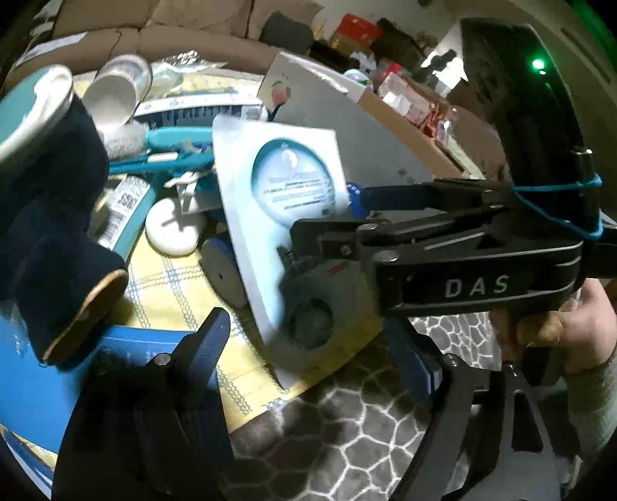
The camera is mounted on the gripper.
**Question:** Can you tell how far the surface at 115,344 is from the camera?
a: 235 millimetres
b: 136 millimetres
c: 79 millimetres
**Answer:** c

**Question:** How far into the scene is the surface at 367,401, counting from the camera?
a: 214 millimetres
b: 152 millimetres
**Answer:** b

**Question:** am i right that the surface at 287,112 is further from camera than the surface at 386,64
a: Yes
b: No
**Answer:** b

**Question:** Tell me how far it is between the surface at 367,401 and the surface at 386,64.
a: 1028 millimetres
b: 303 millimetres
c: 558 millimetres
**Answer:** a

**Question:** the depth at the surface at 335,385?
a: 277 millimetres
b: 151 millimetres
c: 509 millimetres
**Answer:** b

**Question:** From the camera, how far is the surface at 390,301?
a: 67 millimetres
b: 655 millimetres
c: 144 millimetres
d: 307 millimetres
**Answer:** a

